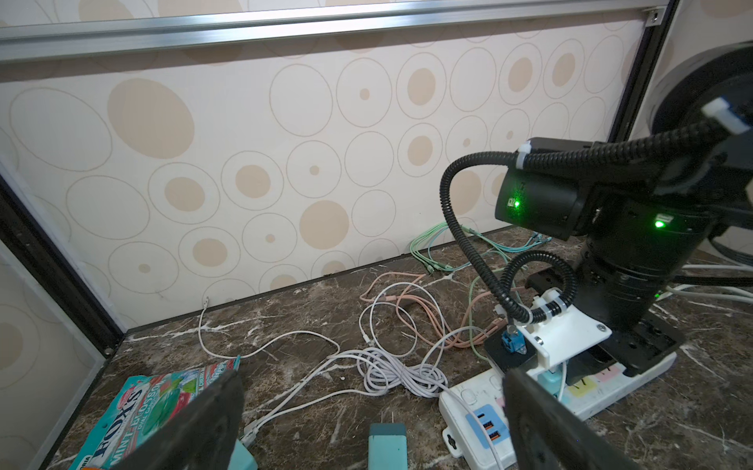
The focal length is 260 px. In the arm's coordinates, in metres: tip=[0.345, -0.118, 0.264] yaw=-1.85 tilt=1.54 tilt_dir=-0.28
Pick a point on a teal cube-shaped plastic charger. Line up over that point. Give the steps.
Teal cube-shaped plastic charger: pixel (388, 443)
Spot straight below the gripper: below the picture
Error right in the picture: about 0.000 m
Error up in the picture: about 0.090 m
Picture right, in the arm's axes = (cos(yaw), sin(yaw)) = (cos(-1.85), sin(-1.85)) = (-0.276, -0.961)
Picture up, in the arm's axes = (-sin(yaw), cos(yaw)) = (0.961, -0.276)
Move = error right * picture right + error up * picture up = 0.000 * (-0.276, -0.961) + 0.090 * (0.961, -0.276) = (0.086, -0.025) m
Goal = tip + move = (0.345, -0.118) + (0.086, -0.025) = (0.431, -0.143) m
Length of the move = sqrt(0.086^2 + (-0.025)^2) = 0.090 m
Lined up already (within 0.02 m)? 0.090 >= 0.02, so no
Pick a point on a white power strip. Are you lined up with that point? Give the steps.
White power strip: pixel (586, 397)
Spot straight below the gripper: below the picture
Error right in the picture: about 0.229 m
Error up in the picture: about 0.120 m
Picture right, in the arm's axes = (cos(yaw), sin(yaw)) = (cos(-1.85), sin(-1.85)) = (-0.276, -0.961)
Picture up, in the arm's axes = (-sin(yaw), cos(yaw)) = (0.961, -0.276)
Move = error right * picture right + error up * picture up = 0.229 * (-0.276, -0.961) + 0.120 * (0.961, -0.276) = (0.052, -0.253) m
Goal = tip + move = (0.345, -0.118) + (0.052, -0.253) = (0.397, -0.371) m
Length of the move = sqrt(0.052^2 + (-0.253)^2) = 0.258 m
Lined up (within 0.02 m)? 0.258 >= 0.02, so no
